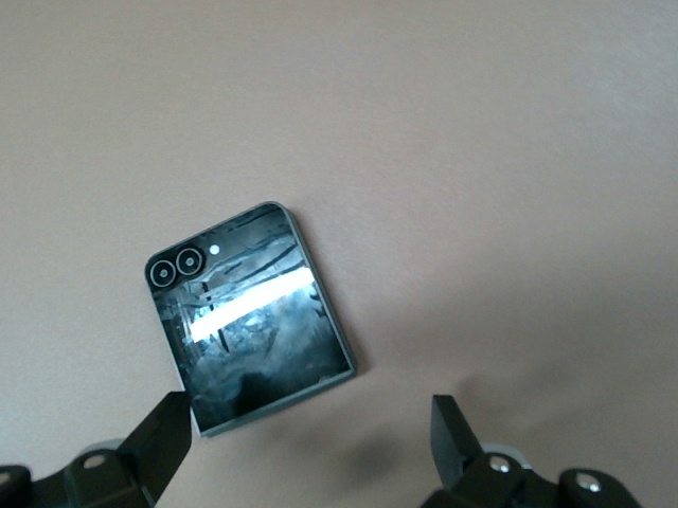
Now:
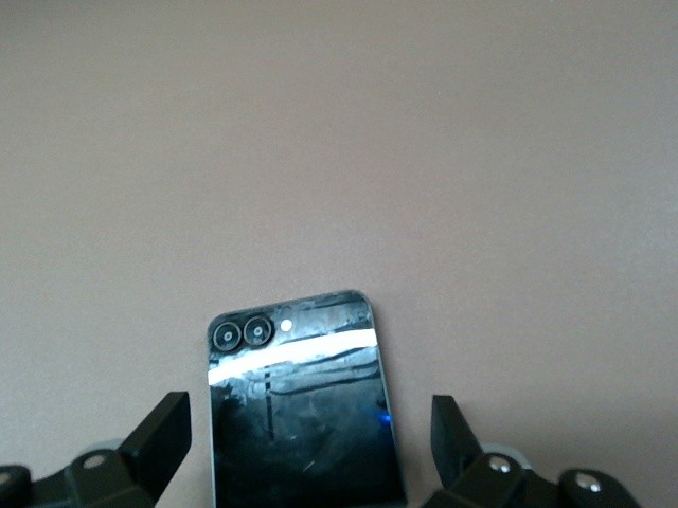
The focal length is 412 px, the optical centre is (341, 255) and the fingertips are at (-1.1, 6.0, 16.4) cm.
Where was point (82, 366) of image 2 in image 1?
[44, 335]
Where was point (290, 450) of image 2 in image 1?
[245, 356]
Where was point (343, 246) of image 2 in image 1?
[254, 162]
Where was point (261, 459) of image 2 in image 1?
[221, 370]
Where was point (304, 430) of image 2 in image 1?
[253, 336]
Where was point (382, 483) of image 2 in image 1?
[330, 362]
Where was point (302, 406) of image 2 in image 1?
[246, 317]
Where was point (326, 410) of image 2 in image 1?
[268, 314]
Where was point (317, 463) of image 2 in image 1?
[270, 360]
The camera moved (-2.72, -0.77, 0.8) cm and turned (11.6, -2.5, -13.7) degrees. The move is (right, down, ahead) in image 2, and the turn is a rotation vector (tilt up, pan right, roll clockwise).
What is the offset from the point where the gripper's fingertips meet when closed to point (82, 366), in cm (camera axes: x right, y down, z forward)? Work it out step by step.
Match in image 1: (44, 335)
Lens distortion: small
Without the rotation = (44, 335) rotated by (-11.6, 2.5, 13.7) degrees = (38, 348)
Disparity in x = 38 - 82 = -44 px
Pixels from centre = 38 - 341 = -303 px
Depth = (focal length * move right - pixels from centre * move ahead) / disparity = (412 * (-2.72) - (-303) * 0.8) / (-44) = (-1120.64 - (-242.4)) / (-44) = -878.24 / (-44) = 20.0 cm
Right of the camera ≈ -12.8 cm
Down from the camera ≈ 5.5 cm
Offset = (right, down, depth) - fingertips = (-12.8, 5.5, 20.0) - (-1.1, 6.0, 16.4) = (-11.7, -0.5, 3.6) cm
Is that point where the fingertips would close? no
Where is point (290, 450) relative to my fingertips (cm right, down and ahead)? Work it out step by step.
Match in image 1: (245, 356)
Lens distortion: small
Without the rotation = (245, 356) rotated by (-11.6, 2.5, 13.7) degrees = (225, 422)
Disparity in x = 225 - 290 = -65 px
Pixels from centre = 225 - 341 = -116 px
Depth = (focal length * move right - pixels from centre * move ahead) / disparity = (412 * (-2.72) - (-116) * 0.8) / (-65) = (-1120.64 - (-92.8)) / (-65) = -1027.84 / (-65) = 15.8 cm
Right of the camera = (x - centre x) * depth / focal length = (290 - 341) * 15.8 / 412 = -2.0 cm
Down from the camera = (y - centre y) * depth / focal length = (450 - 255) * 15.8 / 412 = 7.5 cm
Offset = (right, down, depth) - fingertips = (-2.0, 7.5, 15.8) - (-1.1, 6.0, 16.4) = (-0.9, 1.5, -0.6) cm
Is that point where the fingertips would close? maybe
